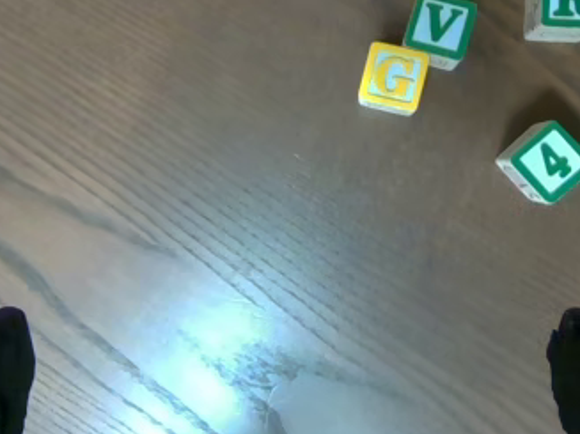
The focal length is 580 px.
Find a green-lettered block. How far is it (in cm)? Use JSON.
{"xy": [543, 162], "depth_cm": 27.6}
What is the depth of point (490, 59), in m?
0.311
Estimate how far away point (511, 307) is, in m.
0.303
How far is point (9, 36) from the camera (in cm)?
34.7
